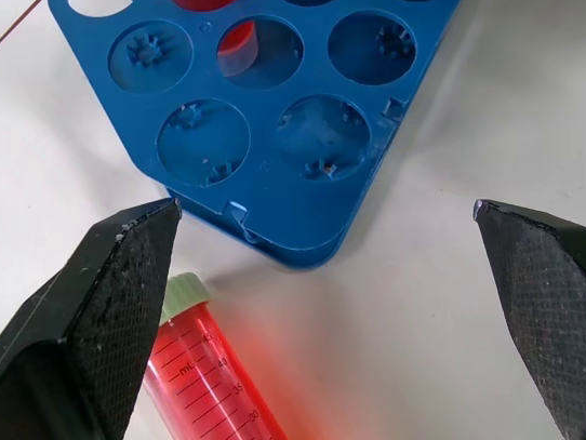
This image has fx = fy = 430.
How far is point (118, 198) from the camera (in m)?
0.164
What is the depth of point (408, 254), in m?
0.155
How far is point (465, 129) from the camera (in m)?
0.169
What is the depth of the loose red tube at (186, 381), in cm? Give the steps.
True size: about 2.7 cm
Opposite edges: (153, 401), (235, 354)
Size in pixels = sqrt((235 - 153)^2 + (401 - 354)^2) = 95 px
Distance from the camera = focal length * true size / size in pixels = 430 * 2.7 / 95 = 12.2 cm
